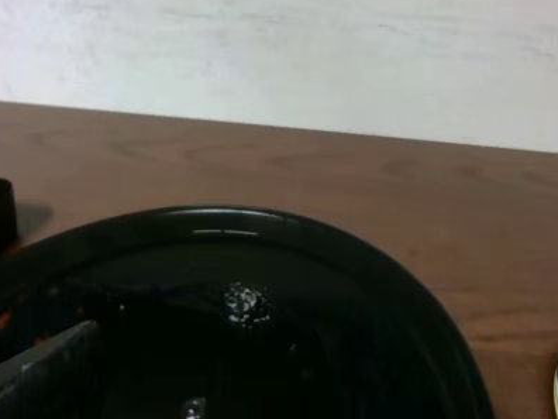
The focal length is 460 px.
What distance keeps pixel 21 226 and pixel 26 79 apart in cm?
34.0

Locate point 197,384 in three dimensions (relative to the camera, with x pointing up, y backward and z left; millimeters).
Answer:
(-105, -285, 48)

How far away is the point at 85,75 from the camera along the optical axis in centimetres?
65.2

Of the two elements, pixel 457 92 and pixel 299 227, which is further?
pixel 457 92

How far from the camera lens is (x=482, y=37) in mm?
508

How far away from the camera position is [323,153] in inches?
22.00

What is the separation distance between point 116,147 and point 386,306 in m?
0.393

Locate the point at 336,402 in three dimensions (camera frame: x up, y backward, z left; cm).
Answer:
(-11.4, -27.0, -3.4)

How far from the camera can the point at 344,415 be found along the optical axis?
0.264m

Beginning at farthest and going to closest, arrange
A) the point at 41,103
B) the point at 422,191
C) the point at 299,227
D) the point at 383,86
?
1. the point at 41,103
2. the point at 383,86
3. the point at 422,191
4. the point at 299,227

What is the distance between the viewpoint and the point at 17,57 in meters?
0.661

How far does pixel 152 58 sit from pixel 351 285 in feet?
1.409

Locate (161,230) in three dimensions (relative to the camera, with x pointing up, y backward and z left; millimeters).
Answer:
(-18, -402, 98)

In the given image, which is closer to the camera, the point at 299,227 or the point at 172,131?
the point at 299,227

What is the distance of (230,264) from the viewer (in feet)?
1.240

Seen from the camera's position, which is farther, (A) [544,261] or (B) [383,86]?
(B) [383,86]

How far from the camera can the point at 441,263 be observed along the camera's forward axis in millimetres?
381

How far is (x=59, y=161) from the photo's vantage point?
0.539m

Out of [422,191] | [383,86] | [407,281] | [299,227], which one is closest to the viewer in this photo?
[407,281]

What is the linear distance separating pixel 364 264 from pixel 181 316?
142 millimetres

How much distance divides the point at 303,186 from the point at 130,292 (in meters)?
0.212

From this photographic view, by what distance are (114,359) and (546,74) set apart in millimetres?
539

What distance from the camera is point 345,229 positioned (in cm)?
42.4
